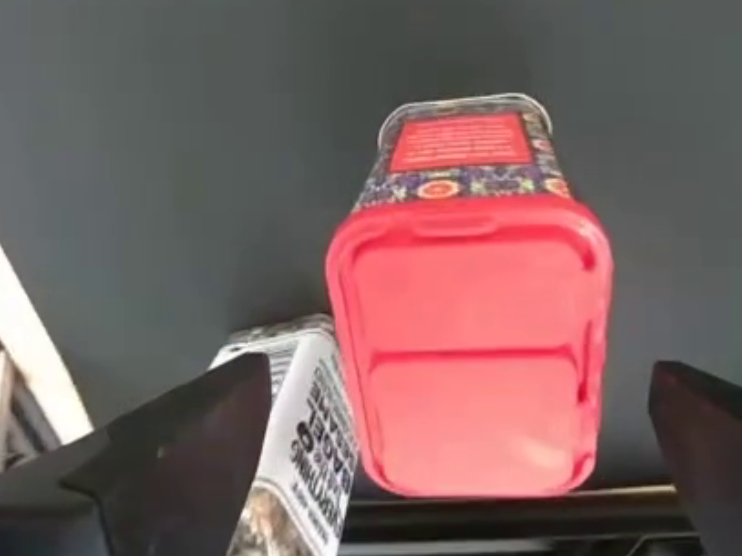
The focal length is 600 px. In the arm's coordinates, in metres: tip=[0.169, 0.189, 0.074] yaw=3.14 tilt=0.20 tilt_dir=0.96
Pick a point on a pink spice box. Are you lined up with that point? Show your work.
Pink spice box: at (467, 365)
Going straight down, the gripper lands at: (468, 379)
Offset right in the picture ≈ 0.000 m
Offset up in the picture ≈ 0.006 m
Picture right, in the arm's axes = (cos(yaw), sin(yaw)) = (cos(3.14), sin(3.14)) = (-1.000, 0.002)
Picture up, in the arm's axes = (-sin(yaw), cos(yaw)) = (-0.002, -1.000)
Move = offset right × picture right + offset up × picture up = 0.000 × (-1.000, 0.002) + 0.006 × (-0.002, -1.000) = (0.000, -0.006) m
Goal = tip + move = (0.169, 0.189) + (0.000, -0.006) = (0.169, 0.183) m
Length of the move = √(0.000² + (-0.006)²) = 0.006 m
Lined up (within 0.02 m)? 0.006 < 0.02, so yes
